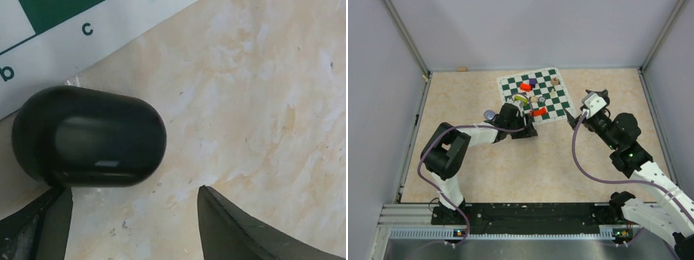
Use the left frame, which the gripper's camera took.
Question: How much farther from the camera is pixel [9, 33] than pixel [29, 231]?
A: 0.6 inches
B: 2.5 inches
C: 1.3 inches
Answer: C

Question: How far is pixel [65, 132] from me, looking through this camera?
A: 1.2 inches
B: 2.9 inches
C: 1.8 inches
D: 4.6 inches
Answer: D

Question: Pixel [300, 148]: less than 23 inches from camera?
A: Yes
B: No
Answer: A

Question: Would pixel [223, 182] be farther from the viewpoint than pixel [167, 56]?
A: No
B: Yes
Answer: B

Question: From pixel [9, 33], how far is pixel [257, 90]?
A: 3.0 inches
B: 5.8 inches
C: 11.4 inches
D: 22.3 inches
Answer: B

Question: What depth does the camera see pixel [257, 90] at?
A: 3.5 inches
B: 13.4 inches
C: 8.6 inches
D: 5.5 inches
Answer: C

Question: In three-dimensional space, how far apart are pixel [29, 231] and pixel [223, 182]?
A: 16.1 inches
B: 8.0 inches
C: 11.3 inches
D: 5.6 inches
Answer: D

